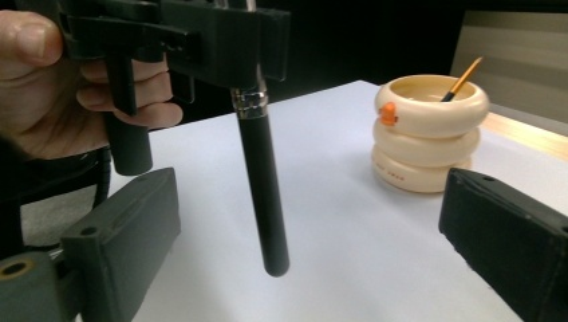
Estimate the true distance between the spot at pixel column 457, row 63 and the spot at pixel column 490, row 247. A rough figure will do. Spell it out.
one hundred seventy-two centimetres
How much farther from the viewer is the spot at pixel column 190, row 138 than the spot at pixel column 129, row 73? A rough figure will do. Spell it out.
thirty-five centimetres
What's the z-distance of the spot at pixel column 310, row 157 from the camera? A rough figure will do. Spell it out.
thirty-eight centimetres
Work out whether the spot at pixel column 385, row 169 or the spot at pixel column 457, row 63 is the more distant one.
the spot at pixel column 457, row 63
